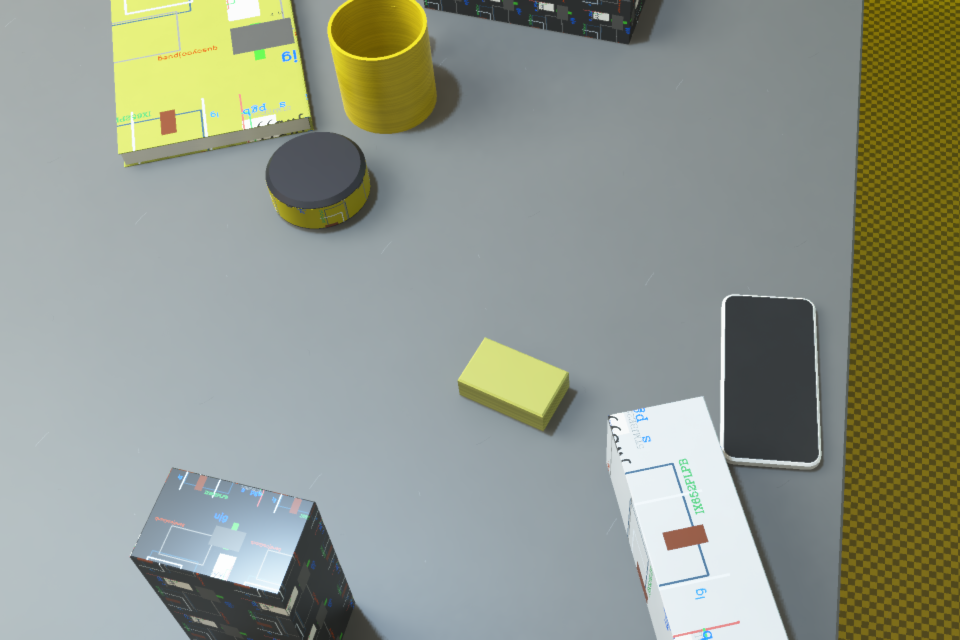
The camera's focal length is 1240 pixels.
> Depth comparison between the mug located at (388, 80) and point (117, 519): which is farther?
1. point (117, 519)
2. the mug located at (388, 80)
2. the mug located at (388, 80)
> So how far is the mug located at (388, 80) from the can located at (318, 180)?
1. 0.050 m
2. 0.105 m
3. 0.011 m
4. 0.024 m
2. 0.105 m
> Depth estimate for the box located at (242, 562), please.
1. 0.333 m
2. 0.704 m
2. 0.704 m
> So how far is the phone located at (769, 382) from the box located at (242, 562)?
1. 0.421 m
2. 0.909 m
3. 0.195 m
1. 0.421 m
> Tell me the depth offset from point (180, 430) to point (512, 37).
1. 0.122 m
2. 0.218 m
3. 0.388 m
2. 0.218 m
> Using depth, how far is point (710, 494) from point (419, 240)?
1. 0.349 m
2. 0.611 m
1. 0.349 m
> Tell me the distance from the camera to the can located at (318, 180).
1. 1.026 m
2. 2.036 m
1. 1.026 m
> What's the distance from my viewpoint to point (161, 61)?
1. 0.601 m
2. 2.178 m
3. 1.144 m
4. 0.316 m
3. 1.144 m
